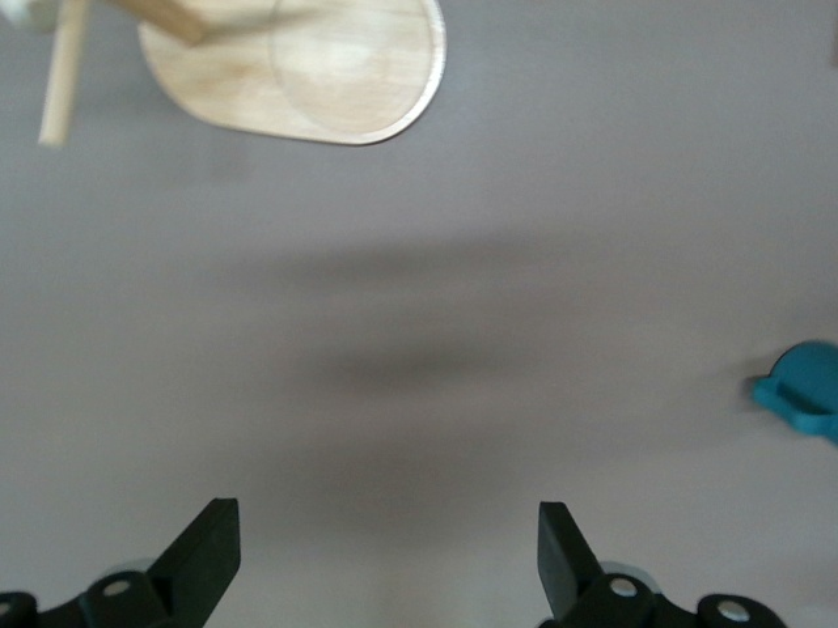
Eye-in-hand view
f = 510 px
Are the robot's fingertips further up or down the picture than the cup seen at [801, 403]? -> down
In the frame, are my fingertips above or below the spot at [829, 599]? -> above
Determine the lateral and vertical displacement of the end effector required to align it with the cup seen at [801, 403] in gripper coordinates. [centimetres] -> right: 32.6 centimetres / down: 3.0 centimetres
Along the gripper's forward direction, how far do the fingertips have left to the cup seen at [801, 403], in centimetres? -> 25.4 centimetres
